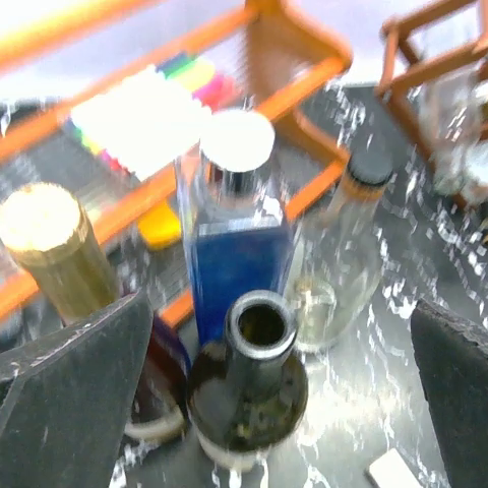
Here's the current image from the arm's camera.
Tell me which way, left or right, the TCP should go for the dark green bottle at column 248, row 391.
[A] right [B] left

B

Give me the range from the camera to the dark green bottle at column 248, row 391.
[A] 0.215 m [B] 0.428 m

A

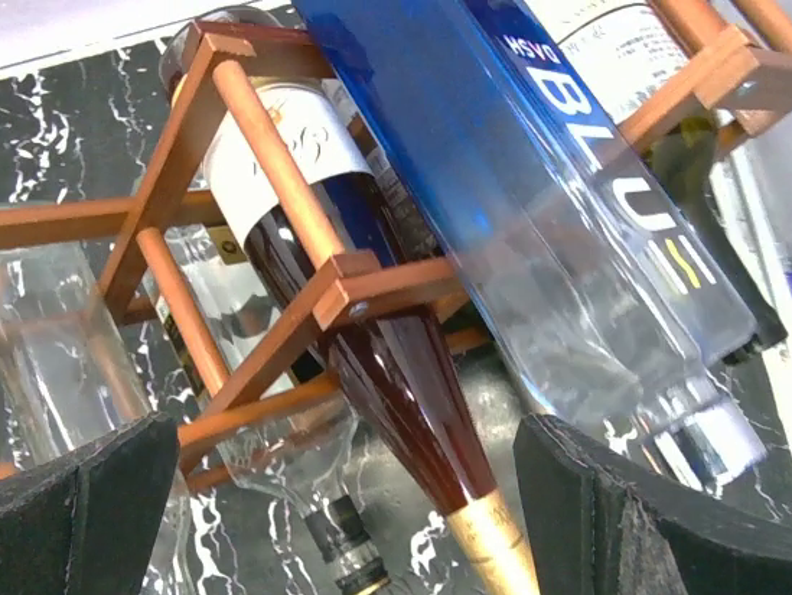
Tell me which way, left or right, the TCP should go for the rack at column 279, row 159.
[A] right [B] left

B

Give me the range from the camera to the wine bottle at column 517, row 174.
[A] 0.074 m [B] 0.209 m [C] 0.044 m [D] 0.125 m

B

